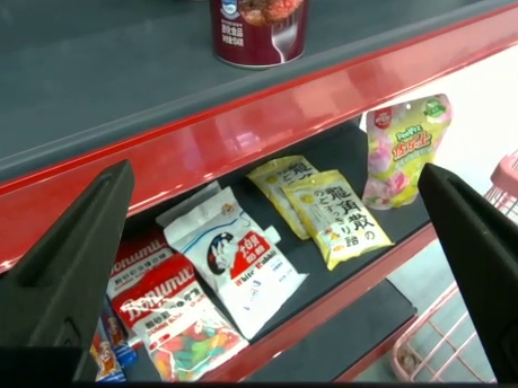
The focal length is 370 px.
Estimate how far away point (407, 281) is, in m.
1.052
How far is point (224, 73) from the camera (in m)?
0.244
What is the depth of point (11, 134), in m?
0.201
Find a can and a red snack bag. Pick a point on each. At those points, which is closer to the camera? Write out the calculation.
Can: at (257, 8), depth ≈ 22.1 cm
Red snack bag: at (165, 308), depth ≈ 53.3 cm
Comparison: 22.1 < 53.3
Closer to the camera: can
